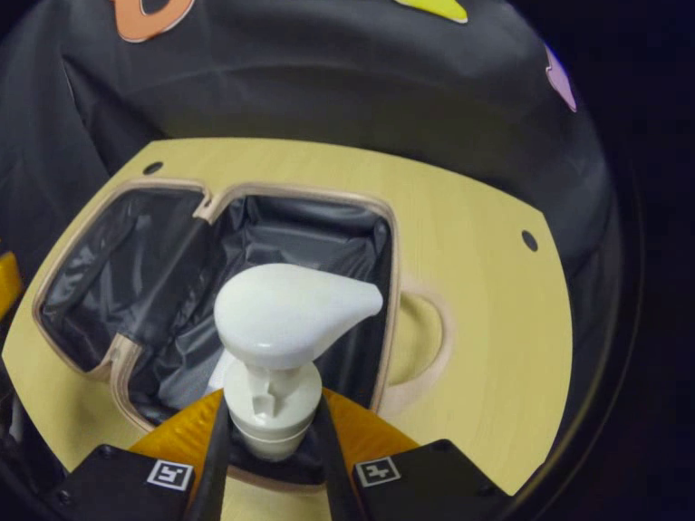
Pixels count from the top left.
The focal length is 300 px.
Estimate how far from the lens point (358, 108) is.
56.0 cm

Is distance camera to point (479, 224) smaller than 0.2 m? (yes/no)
no

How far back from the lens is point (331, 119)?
59.3 cm

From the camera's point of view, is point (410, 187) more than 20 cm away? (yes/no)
yes

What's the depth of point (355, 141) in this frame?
63.4 cm

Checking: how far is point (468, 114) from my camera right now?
50.5 cm

